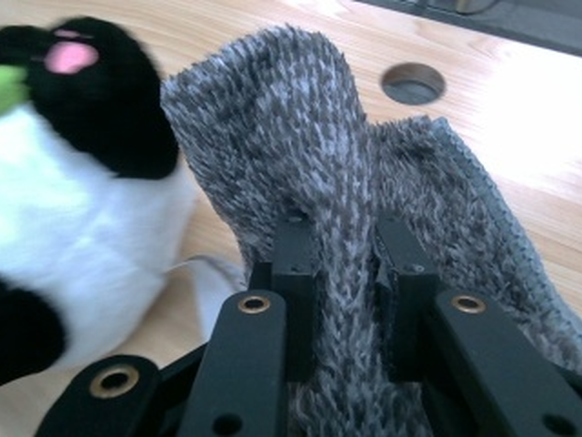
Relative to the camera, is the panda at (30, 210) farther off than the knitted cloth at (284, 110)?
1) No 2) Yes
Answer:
2
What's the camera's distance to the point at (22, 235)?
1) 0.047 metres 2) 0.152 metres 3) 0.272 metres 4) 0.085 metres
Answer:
2
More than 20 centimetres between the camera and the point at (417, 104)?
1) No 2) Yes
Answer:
2
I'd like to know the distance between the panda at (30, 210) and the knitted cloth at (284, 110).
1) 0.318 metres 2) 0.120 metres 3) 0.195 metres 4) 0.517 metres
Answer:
2
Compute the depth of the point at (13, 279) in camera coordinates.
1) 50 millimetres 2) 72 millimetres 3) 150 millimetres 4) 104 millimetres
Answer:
3
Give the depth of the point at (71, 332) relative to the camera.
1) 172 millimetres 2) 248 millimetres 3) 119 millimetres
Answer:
1
